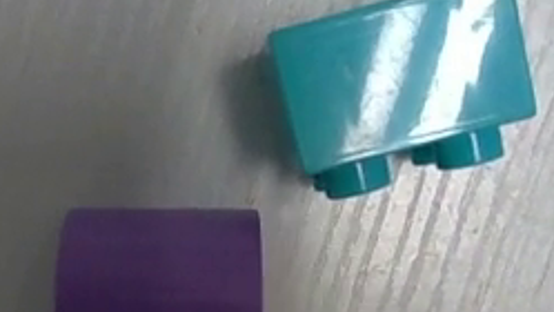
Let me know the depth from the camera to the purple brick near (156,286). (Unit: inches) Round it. 5 in
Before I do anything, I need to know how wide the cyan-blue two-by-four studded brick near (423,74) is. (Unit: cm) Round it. 3 cm
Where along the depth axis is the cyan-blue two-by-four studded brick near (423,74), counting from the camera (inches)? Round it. 4 in
